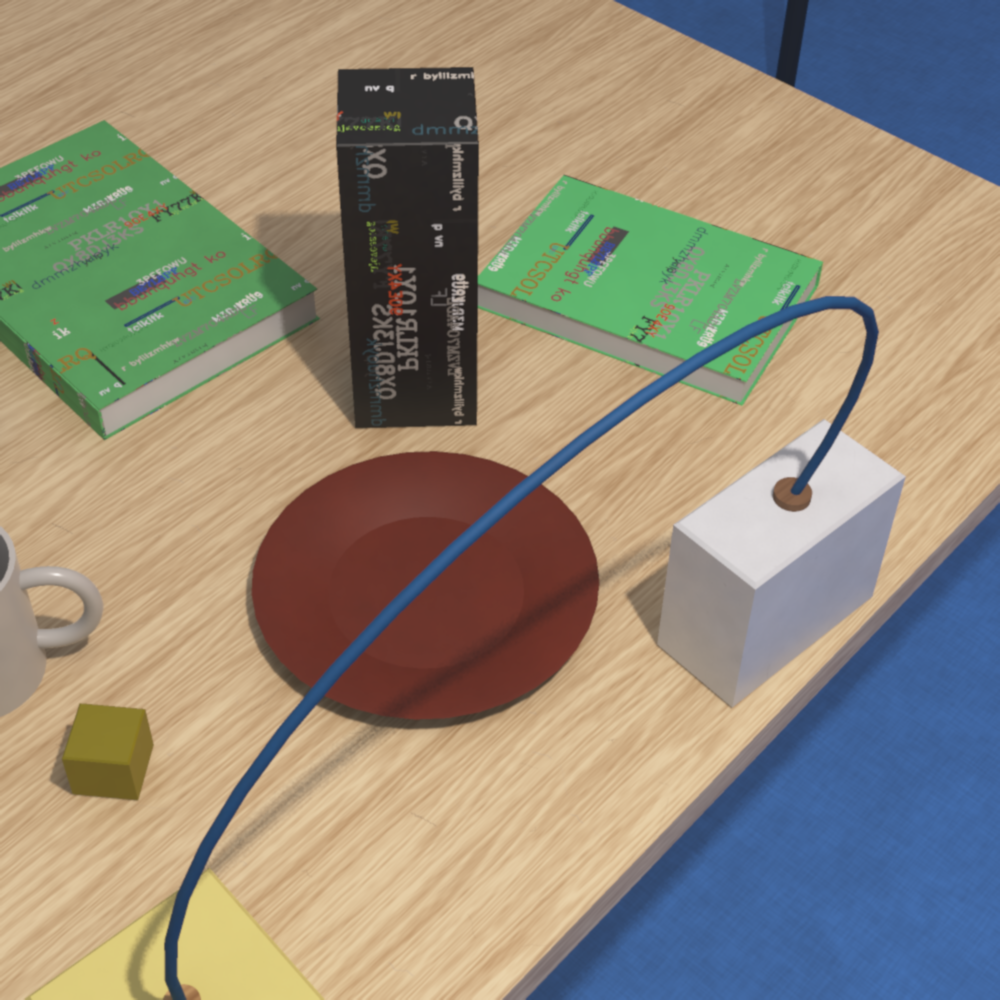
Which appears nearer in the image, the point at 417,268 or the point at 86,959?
the point at 86,959

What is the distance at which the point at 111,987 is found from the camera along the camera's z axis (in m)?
0.735

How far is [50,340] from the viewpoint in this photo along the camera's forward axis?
3.429ft

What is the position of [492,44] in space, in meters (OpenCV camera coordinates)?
(-0.006, -0.349, 1.314)

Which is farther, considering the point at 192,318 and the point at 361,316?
the point at 192,318

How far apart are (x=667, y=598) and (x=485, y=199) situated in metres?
0.403

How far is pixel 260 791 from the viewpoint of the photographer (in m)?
0.862

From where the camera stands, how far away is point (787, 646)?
902 millimetres

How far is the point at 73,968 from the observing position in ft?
2.430

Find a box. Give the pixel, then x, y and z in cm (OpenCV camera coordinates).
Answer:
(410, 243), at (-4.9, -13.9, 93.1)

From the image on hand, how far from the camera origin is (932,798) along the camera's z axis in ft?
5.458

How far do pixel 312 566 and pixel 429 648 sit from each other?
8.5 centimetres

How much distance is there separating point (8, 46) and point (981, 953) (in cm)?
113.5

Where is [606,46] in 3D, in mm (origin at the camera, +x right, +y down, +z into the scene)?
(82, -348, 1315)

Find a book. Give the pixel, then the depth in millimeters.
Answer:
[646,285], 1095 millimeters

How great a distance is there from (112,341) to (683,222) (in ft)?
1.247

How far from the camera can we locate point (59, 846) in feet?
2.752

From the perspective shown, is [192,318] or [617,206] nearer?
[192,318]

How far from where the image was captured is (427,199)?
0.909m
